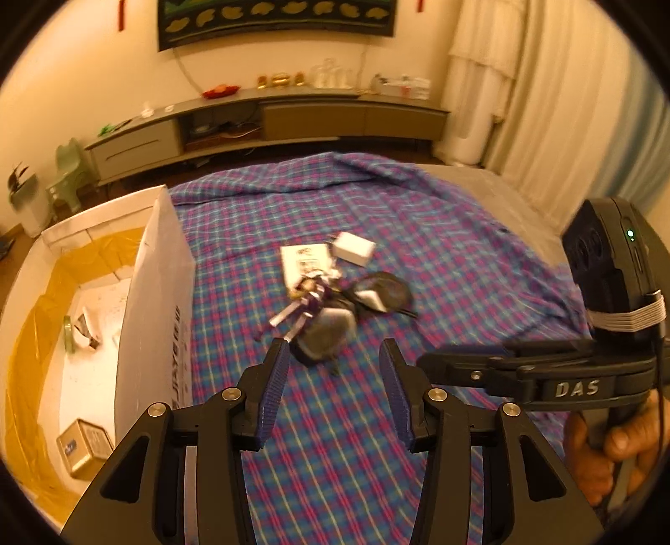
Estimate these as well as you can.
Q1. Point to the long low cabinet, then give the depth in centimeters.
A1. x=268, y=122, 115.4 cm

Q2. Where in the image do you see the white charger cube, and how far from the camera (in centimeters)?
A2. x=353, y=248, 30.6 cm

